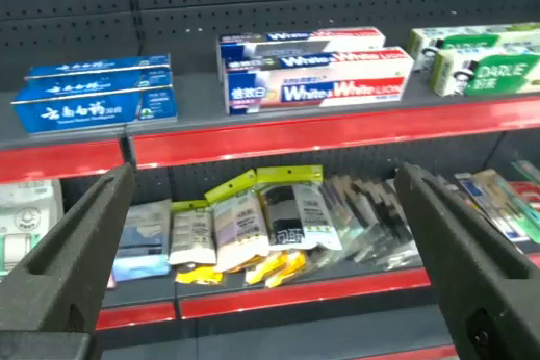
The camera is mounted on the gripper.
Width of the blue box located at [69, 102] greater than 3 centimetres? yes
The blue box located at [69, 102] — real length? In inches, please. 7 inches
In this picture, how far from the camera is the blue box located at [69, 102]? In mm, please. 394 millimetres
